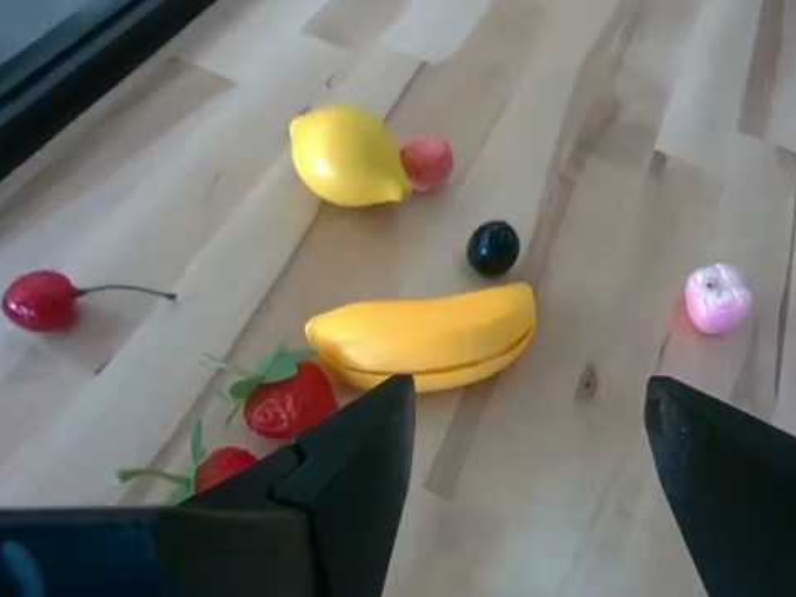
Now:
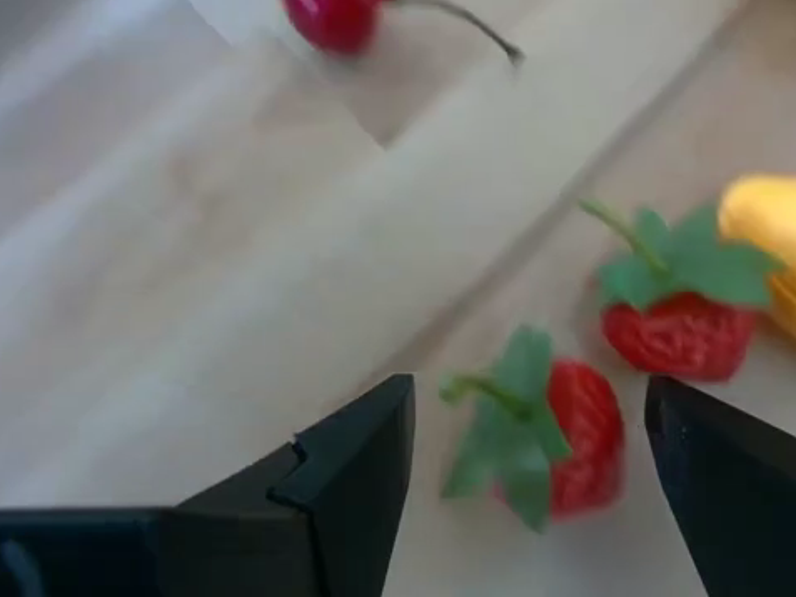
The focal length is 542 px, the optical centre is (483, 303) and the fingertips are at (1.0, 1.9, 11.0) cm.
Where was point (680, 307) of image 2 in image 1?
[263, 394]
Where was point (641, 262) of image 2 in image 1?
[246, 379]
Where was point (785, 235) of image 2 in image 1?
[324, 339]
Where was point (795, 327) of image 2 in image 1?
[358, 383]
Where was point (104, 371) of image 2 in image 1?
out of view
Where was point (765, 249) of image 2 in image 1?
[316, 349]
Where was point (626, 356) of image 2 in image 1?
[256, 430]
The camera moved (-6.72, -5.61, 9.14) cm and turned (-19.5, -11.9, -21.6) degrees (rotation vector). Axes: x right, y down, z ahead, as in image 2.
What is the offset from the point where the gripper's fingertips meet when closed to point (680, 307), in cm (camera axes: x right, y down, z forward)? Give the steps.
In image 1: (263, 394)
Lens distortion: small
Corrected for the turn = (263, 394) rotated by (19.5, 11.9, 21.6) degrees = (398, 147)
Shift in x = 398 - 680 = -282 px
Pixels from centre = 398 - 483 = -85 px
Depth = (focal length × move right - pixels from centre × move ahead) / shift = (542 × (-6.72) - (-85) × 9.14) / (-282) = (-3642.24 - (-776.9)) / (-282) = -2865.34 / (-282) = 10.2 cm
Right of the camera = (x - centre x) × depth / focal length = (680 - 483) × 10.2 / 542 = 3.7 cm
Down from the camera = (y - centre y) × depth / focal length = (307 - 303) × 10.2 / 542 = 0.1 cm
Offset = (right, down, depth) - fingertips = (3.7, 0.1, 10.2) - (1.0, 1.9, 11.0) = (2.7, -1.8, -0.8) cm
Is that point where the fingertips would close? no
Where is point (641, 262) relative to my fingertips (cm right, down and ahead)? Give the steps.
In image 1: (246, 379)
Lens distortion: small
Corrected for the turn = (246, 379) rotated by (19.5, 11.9, 21.6) degrees = (387, 127)
Shift in x = 387 - 641 = -254 px
Pixels from centre = 387 - 483 = -96 px
Depth = (focal length × move right - pixels from centre × move ahead) / shift = (542 × (-6.72) - (-96) × 9.14) / (-254) = (-3642.24 - (-877.44)) / (-254) = -2764.8 / (-254) = 10.9 cm
Right of the camera = (x - centre x) × depth / focal length = (641 - 483) × 10.9 / 542 = 3.2 cm
Down from the camera = (y - centre y) × depth / focal length = (262 - 303) × 10.9 / 542 = -0.8 cm
Offset = (right, down, depth) - fingertips = (3.2, -0.8, 10.9) - (1.0, 1.9, 11.0) = (2.2, -2.7, -0.1) cm
Is that point where the fingertips would close? no
